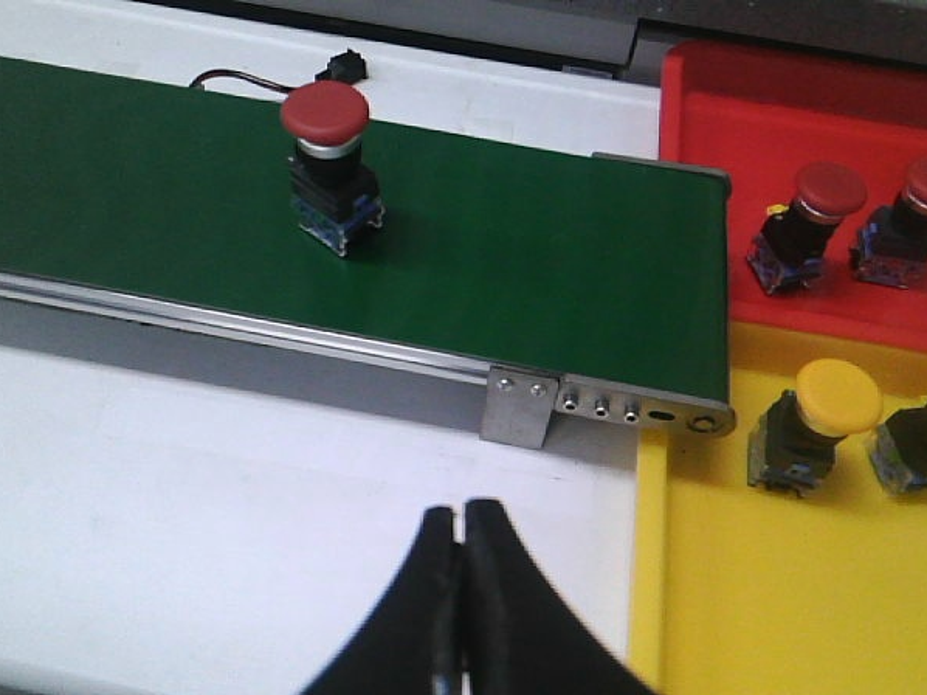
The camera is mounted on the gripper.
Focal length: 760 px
To slide the yellow button at pixel (x=839, y=396) toward the centre of the photo, which side of it should you push on, right or left? Answer: Right
Suppose something hits the yellow button at pixel (x=839, y=396) on the side opposite the red button at pixel (x=326, y=112). Does the yellow button at pixel (x=839, y=396) move left or right in the image? Answer: Left
